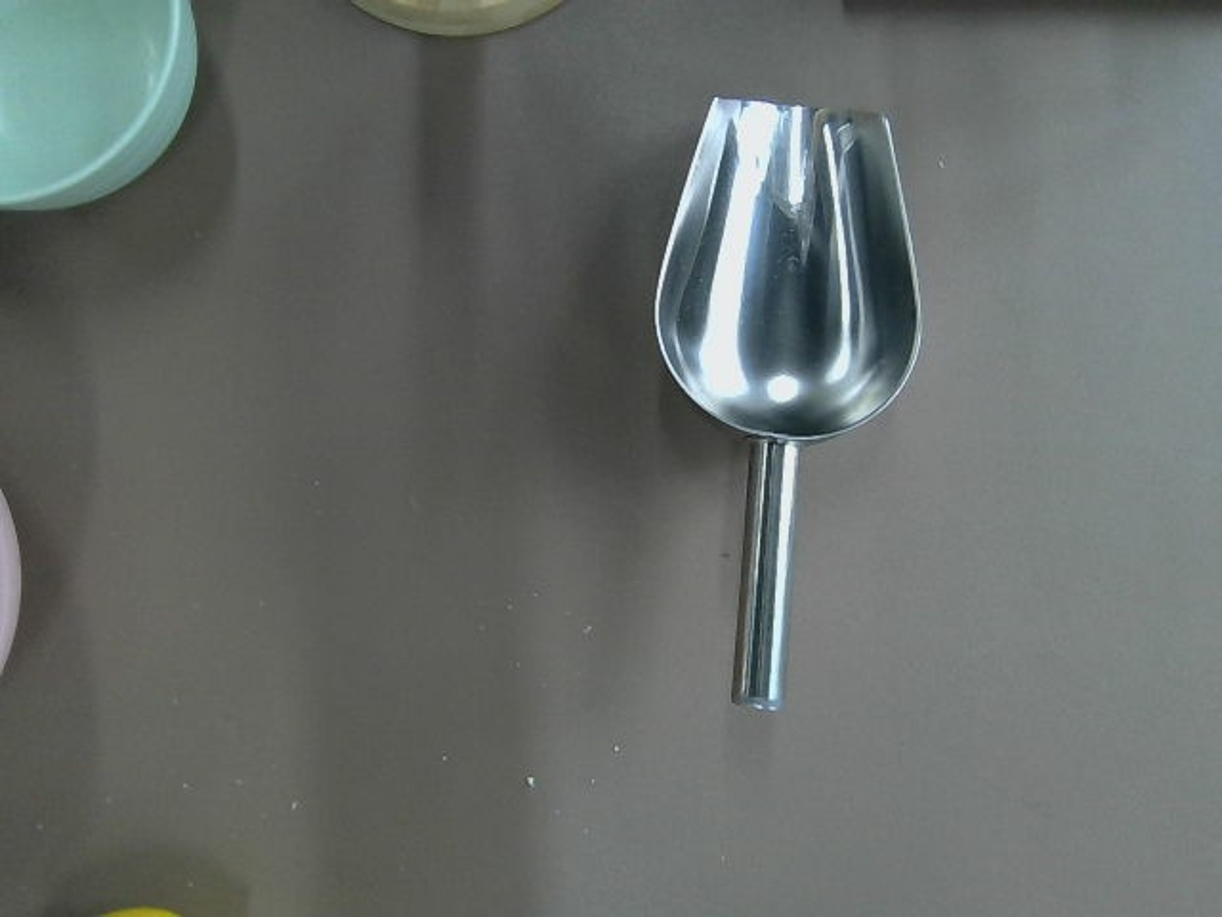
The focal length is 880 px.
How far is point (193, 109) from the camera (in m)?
0.370
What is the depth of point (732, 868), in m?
0.354
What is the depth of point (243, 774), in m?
0.359
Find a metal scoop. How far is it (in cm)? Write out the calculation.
Location: (787, 316)
Edges: (750, 706), (808, 107)
Size in pixels = √((808 - 750)² + (706 - 107)²) = 602 px
Actual size ≈ 23.3 cm
Distance from the camera = focal length × actual size / size in pixels = 880 × 23.3 / 602 = 34.1 cm
